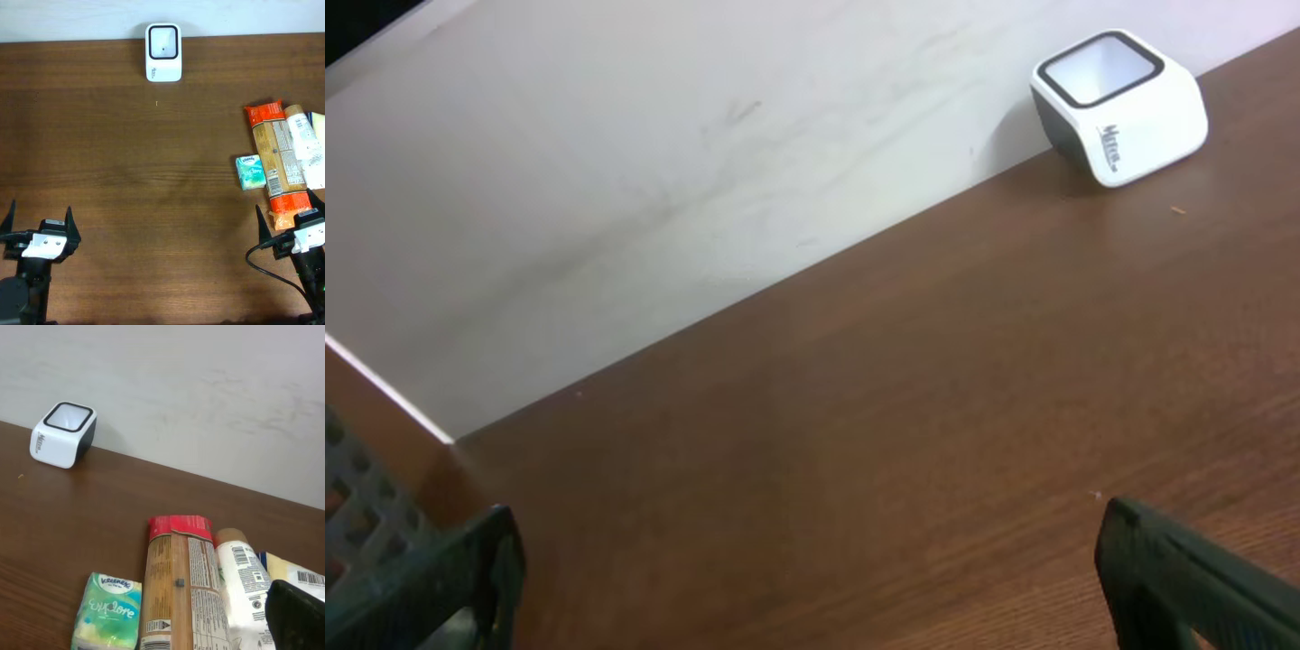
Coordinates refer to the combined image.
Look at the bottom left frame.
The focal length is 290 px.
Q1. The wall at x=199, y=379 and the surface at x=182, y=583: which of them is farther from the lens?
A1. wall at x=199, y=379

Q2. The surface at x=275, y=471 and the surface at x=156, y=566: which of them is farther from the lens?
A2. surface at x=275, y=471

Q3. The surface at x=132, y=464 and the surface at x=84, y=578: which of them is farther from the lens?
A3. surface at x=132, y=464

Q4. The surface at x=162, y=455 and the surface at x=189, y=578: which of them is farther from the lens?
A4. surface at x=162, y=455

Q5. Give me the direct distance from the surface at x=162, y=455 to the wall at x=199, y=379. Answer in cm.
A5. 17

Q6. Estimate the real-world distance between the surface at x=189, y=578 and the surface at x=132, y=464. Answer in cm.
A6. 35

